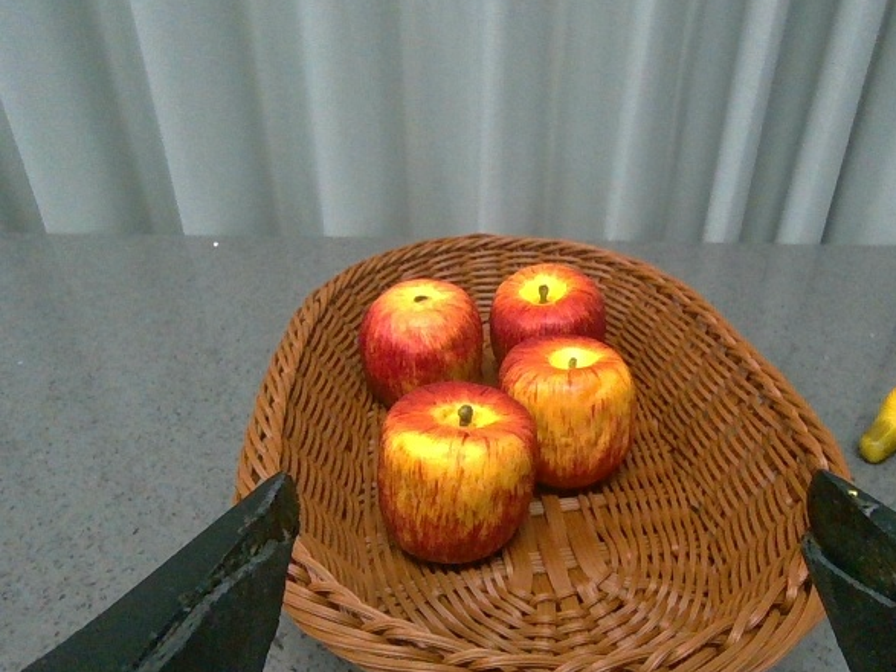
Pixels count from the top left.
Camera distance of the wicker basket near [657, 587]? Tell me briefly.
The wicker basket sits about 10 in away.
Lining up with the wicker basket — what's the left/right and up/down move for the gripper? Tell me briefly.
It needs 2 in to the right and 5 in down.
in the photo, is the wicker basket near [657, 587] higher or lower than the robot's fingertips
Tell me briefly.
In the photo, the wicker basket near [657, 587] appears lower than the robot's fingertips.
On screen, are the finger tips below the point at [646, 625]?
No.
